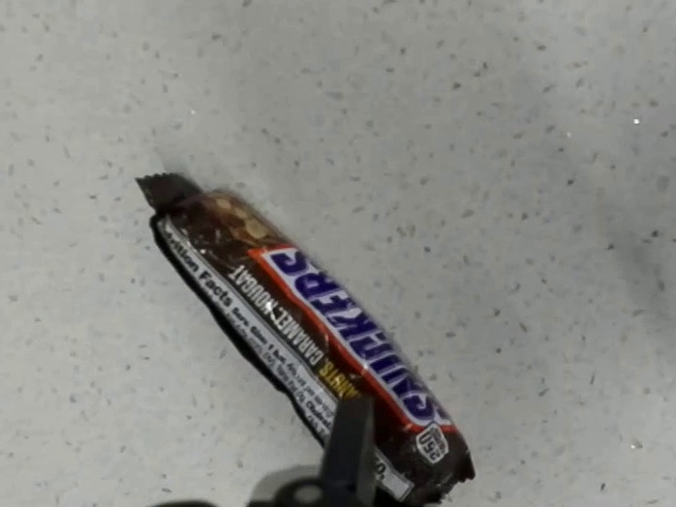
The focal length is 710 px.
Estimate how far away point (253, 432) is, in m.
0.26
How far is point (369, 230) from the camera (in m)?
0.23
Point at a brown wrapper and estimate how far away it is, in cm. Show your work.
Pixel: (292, 320)
Opposite edges: (163, 174), (447, 491)
Apparent size = √((447 - 163)² + (491 - 174)²) = 426 px
Actual size ≈ 13.1 cm
Depth = focal length · actual size / apparent size = 710 · 13.1 / 426 = 21.8 cm
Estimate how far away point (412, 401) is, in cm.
22.1
